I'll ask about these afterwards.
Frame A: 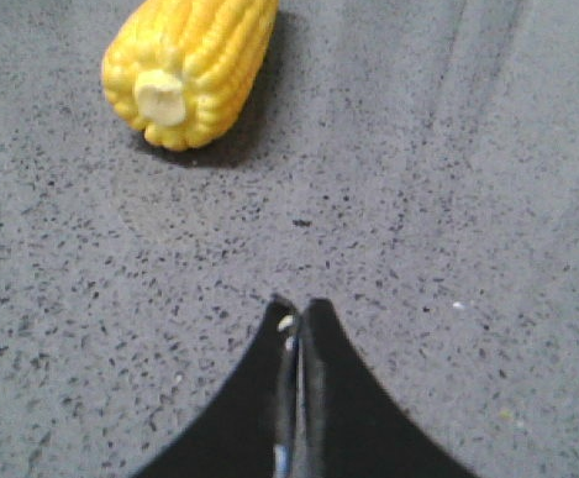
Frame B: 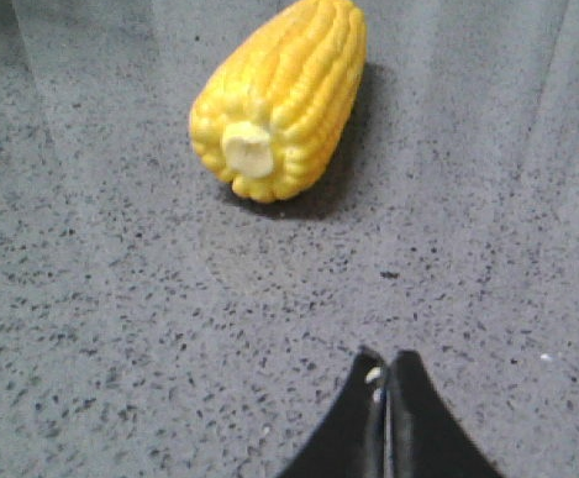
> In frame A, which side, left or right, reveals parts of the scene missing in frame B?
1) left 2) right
2)
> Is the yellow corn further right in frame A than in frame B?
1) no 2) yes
1)
